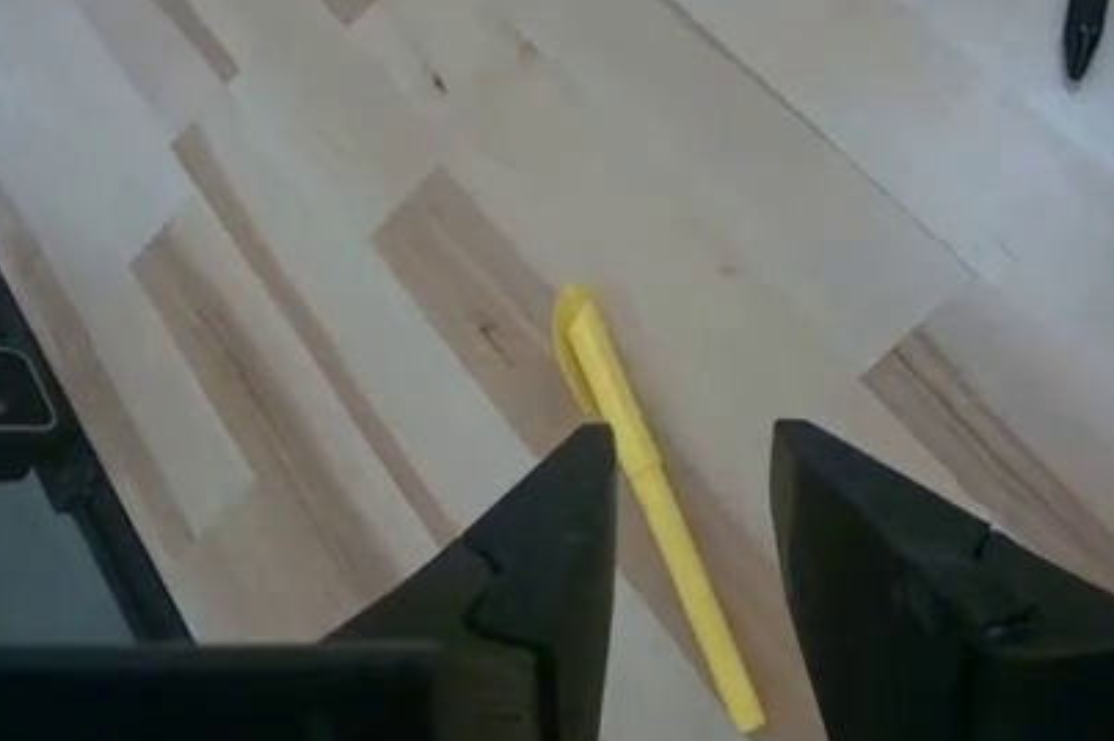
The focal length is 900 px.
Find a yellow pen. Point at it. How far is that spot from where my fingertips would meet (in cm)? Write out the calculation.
Where the fingertips would meet: pixel (692, 452), depth ≈ 10.9 cm
Yellow pen: pixel (660, 486), depth ≈ 26.2 cm
Forward = object depth − fingertip depth = 26.2 − 10.9 = 15.3 cm
Right of the fingertips ≈ 0.6 cm
Down from the fingertips ≈ 3.6 cm
Straight-line distance = √(forward² + right² + down²) = √(15.3² + 0.6² + 3.6²) = 15.7 cm
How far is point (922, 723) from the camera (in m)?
0.066
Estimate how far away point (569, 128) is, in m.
0.301
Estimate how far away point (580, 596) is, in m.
0.072
